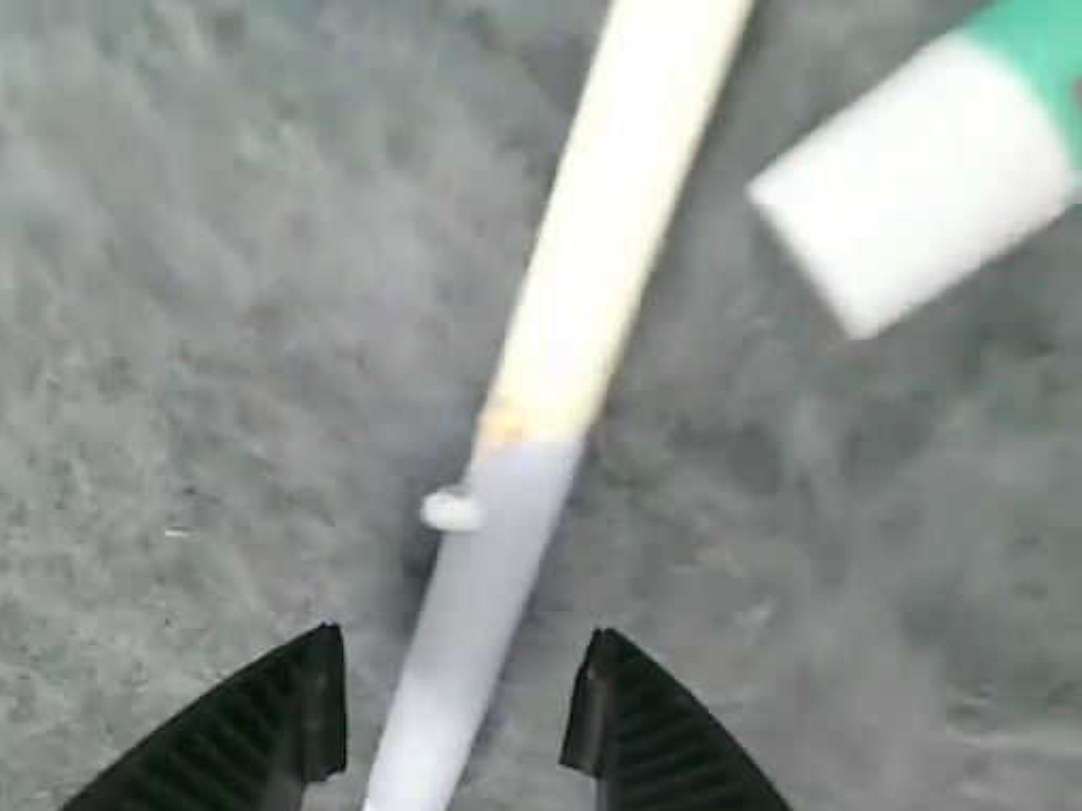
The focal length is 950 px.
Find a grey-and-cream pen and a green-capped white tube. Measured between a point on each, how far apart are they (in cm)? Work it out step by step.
Grey-and-cream pen: pixel (499, 533), depth ≈ 11.5 cm
Green-capped white tube: pixel (913, 179), depth ≈ 8.7 cm
Difference in the image plane ≈ 4.8 cm
Depth difference = 11.5 - 8.7 = 2.8 cm
Total distance = √(difference in the image plane² + depth difference²) = √(4.8² + 2.8²) = 5.6 cm
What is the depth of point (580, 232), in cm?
9.8
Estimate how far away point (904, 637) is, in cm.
12.8
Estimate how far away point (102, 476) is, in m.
0.123
